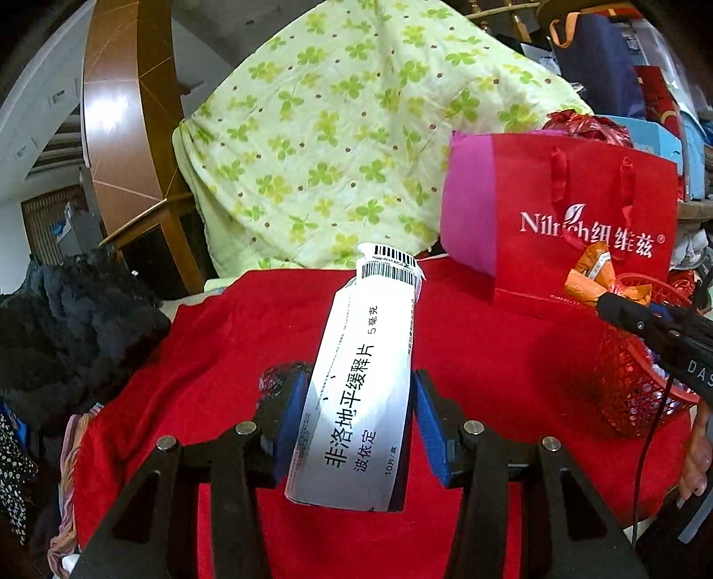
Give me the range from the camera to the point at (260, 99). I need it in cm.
80.8cm
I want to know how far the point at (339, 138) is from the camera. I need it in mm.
896mm
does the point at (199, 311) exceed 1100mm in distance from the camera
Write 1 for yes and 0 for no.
0
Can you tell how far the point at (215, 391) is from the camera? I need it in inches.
18.9in
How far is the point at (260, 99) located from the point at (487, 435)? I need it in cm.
120.7cm
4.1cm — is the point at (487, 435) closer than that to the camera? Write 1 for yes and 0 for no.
0
